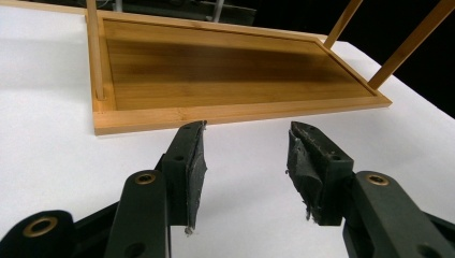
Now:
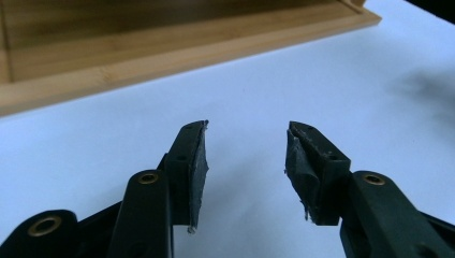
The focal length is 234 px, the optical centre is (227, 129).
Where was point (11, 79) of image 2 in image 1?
[116, 106]
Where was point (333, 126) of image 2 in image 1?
hidden
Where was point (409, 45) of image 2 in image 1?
[413, 129]
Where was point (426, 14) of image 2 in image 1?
[429, 104]
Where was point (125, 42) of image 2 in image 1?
[194, 90]
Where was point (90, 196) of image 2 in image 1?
hidden
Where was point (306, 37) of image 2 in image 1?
[331, 109]
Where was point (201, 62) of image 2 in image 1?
[250, 117]
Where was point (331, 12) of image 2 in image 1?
[351, 90]
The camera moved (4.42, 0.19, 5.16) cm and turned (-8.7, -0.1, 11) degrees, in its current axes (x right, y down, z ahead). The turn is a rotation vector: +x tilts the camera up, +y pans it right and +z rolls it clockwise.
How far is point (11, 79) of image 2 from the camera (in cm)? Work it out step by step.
Same point in image 1: (116, 106)
Lens distortion: small
Corrected for the turn = (116, 106) rotated by (8.7, 0.1, -11) degrees = (108, 92)
Parallax in x = 108 - 11 = 97 px
Pixels from centre = 108 - 227 = -119 px
Depth = (focal length * move right - pixels from centre * move ahead) / parallax = (234 * 4.42 - (-119) * 5.16) / 97 = (1034.28 - (-614.04)) / 97 = 1648.32 / 97 = 17.0 cm
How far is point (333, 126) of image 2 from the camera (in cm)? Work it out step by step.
Same point in image 1: hidden, so can't triangulate
Depth ~ 20.2 cm
